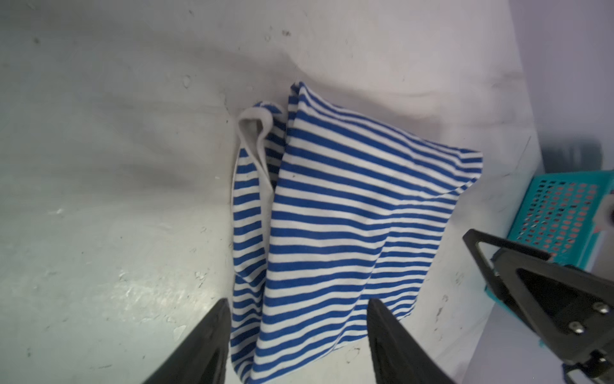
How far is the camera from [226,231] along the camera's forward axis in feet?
0.463

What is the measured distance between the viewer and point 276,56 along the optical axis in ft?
0.437

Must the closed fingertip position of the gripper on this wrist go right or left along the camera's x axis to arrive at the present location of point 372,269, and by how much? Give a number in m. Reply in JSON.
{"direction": "right", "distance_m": 0.058}

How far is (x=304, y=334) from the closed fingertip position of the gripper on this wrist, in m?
0.070

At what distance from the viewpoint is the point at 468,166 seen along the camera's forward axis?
197mm

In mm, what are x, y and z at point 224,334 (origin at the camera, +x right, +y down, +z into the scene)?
(-31, 55, 87)

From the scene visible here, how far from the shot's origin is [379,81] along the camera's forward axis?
18.2cm

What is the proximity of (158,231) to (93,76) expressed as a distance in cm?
7.4

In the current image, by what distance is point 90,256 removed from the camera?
10.8cm

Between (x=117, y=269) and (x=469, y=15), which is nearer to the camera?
(x=117, y=269)

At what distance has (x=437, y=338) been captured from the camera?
393 millimetres

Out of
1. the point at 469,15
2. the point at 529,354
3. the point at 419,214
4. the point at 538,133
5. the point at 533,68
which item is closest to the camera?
the point at 419,214

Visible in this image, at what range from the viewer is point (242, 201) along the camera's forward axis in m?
0.138

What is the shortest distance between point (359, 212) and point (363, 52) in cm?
11.5

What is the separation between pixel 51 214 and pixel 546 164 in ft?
2.819

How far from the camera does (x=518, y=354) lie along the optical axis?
0.550 metres

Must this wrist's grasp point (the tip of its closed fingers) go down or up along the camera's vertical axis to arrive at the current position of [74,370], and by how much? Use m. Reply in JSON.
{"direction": "down", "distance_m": 0.039}

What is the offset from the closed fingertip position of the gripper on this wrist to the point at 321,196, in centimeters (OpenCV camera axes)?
(1.3, -4.7, 4.3)

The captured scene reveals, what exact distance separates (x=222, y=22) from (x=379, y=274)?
21.1cm

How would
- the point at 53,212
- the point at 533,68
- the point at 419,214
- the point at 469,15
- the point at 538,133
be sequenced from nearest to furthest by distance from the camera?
the point at 53,212 → the point at 419,214 → the point at 469,15 → the point at 533,68 → the point at 538,133

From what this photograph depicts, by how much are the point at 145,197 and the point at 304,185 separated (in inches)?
3.38

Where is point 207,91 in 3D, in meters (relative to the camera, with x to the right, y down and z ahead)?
(-0.052, -0.050, 0.118)

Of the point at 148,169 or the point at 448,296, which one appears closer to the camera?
the point at 148,169

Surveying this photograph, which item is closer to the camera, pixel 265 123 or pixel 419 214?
pixel 265 123

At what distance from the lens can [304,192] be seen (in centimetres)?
13.1

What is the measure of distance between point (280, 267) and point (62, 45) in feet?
0.447

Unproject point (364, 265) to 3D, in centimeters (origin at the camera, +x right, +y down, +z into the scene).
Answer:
(4.9, 5.6, 16.9)
